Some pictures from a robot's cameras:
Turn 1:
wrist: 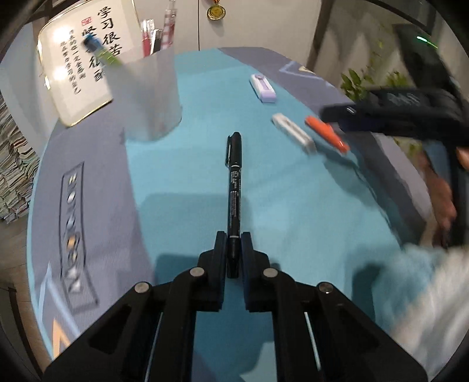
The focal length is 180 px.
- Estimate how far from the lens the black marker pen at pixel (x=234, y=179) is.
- 14.6 cm
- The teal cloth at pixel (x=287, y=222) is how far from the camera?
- 13.9 cm
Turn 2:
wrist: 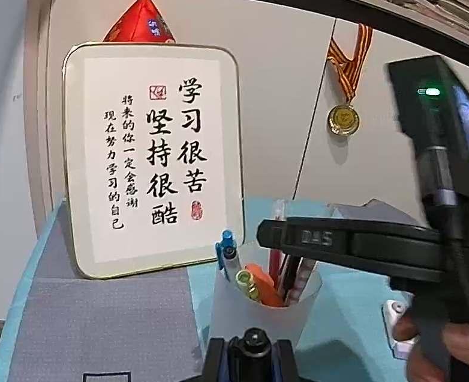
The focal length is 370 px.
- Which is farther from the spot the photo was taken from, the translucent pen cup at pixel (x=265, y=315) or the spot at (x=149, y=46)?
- the spot at (x=149, y=46)
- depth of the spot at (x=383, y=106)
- 71.7 cm
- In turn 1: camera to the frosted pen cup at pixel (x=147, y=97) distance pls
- 13.6 cm
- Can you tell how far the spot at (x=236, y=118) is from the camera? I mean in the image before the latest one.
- 20.6 cm
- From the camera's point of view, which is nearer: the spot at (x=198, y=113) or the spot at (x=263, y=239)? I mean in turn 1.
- the spot at (x=263, y=239)
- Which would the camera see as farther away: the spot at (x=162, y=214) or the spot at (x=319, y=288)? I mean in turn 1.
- the spot at (x=162, y=214)
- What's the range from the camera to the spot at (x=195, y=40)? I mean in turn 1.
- 45.6 cm
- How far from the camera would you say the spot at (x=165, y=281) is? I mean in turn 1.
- 11.0 cm
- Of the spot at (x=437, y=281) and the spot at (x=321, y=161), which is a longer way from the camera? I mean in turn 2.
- the spot at (x=321, y=161)
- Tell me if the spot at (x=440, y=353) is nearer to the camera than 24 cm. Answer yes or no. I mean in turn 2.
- yes
